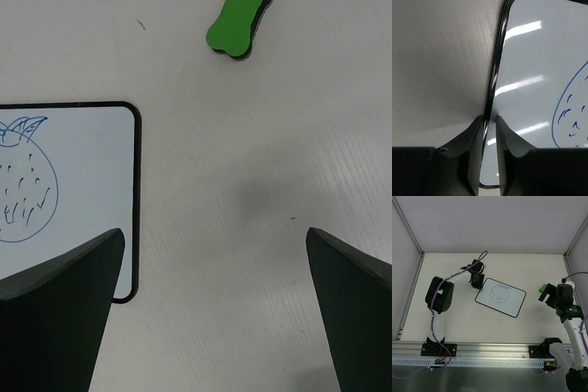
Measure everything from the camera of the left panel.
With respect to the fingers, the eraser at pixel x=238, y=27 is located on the right.
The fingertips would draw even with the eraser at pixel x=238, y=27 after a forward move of 21.4 cm.
